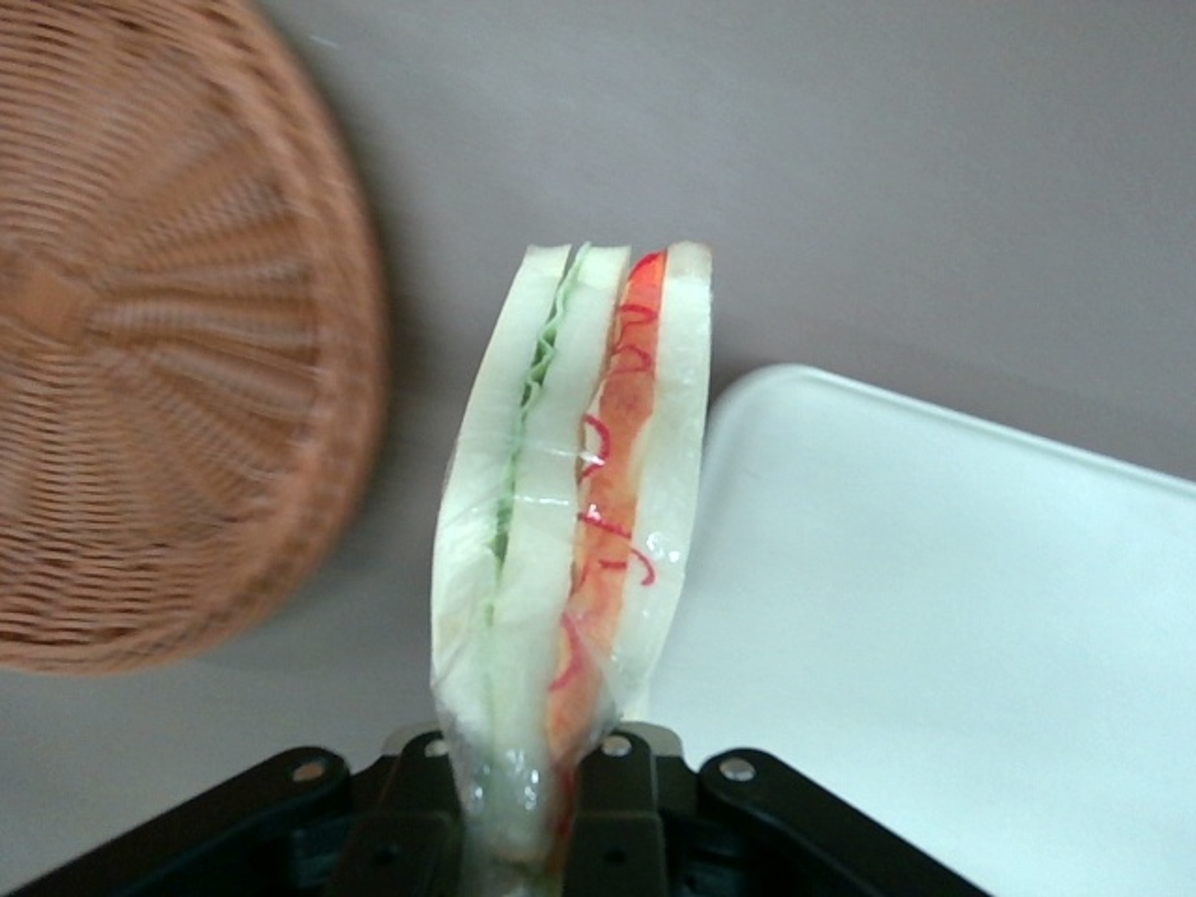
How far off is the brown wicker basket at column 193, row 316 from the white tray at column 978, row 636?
365 millimetres.

